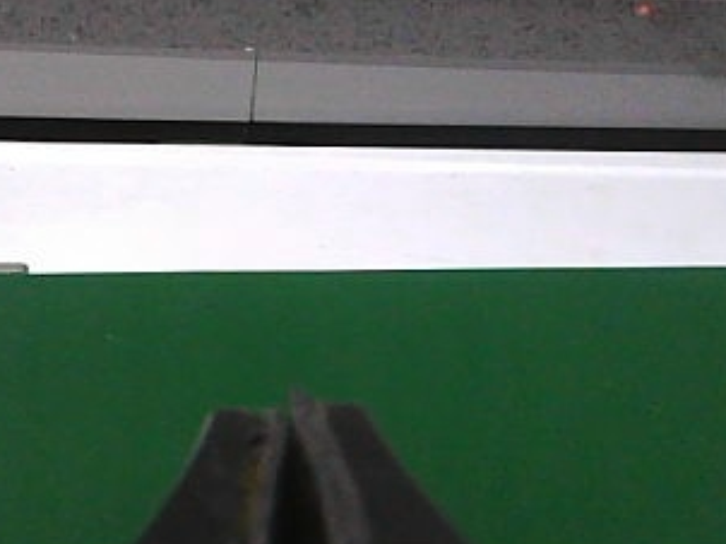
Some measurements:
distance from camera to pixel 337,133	62 centimeters
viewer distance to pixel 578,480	37 centimeters
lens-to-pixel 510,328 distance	42 centimeters
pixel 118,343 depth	39 centimeters
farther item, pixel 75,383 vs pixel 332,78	pixel 332,78
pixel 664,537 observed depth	36 centimeters
